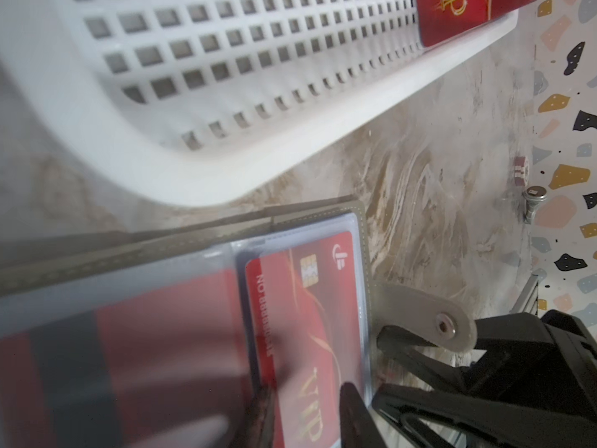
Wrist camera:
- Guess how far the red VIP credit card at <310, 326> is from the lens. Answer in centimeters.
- 11.4 cm
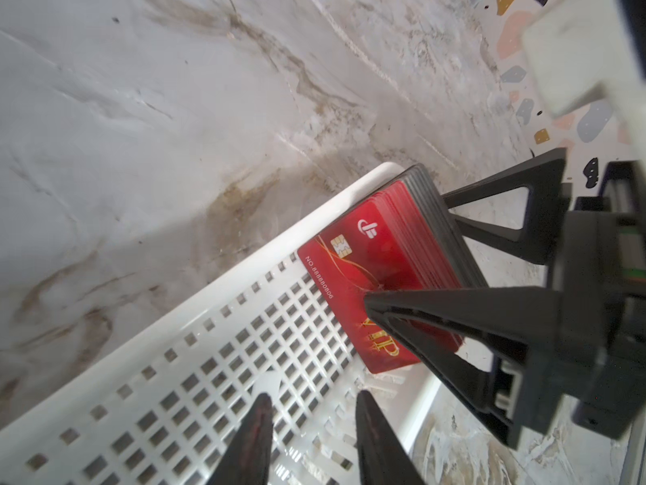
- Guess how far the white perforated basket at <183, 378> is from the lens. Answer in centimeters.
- 11.2 cm
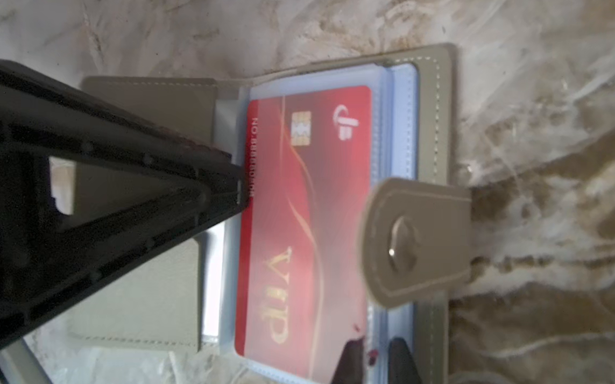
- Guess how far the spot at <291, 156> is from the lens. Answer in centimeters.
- 12.1 cm
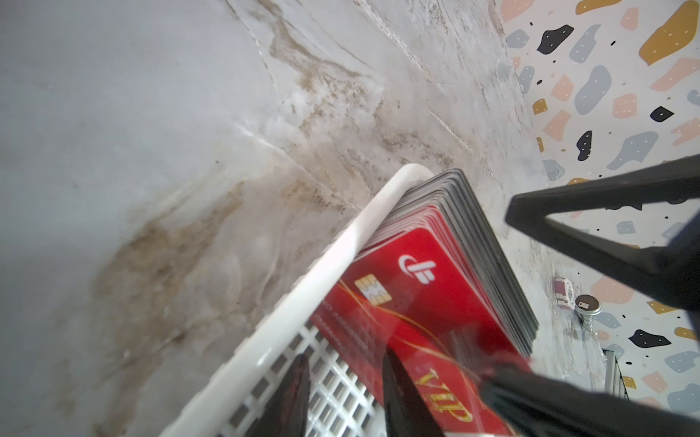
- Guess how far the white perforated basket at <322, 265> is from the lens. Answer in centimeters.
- 6.9 cm
